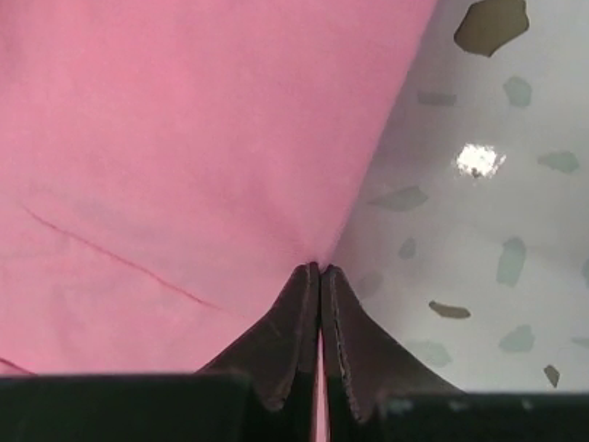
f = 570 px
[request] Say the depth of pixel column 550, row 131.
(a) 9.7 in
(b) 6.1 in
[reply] b
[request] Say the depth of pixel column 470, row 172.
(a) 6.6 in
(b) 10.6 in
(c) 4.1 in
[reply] a
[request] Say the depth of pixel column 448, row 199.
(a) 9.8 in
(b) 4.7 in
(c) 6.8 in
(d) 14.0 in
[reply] c
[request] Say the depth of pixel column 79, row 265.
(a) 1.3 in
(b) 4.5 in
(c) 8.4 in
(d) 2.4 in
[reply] c
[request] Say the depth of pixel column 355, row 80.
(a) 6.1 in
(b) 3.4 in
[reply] a
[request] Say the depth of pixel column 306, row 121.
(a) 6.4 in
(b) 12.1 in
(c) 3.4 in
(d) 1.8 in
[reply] a
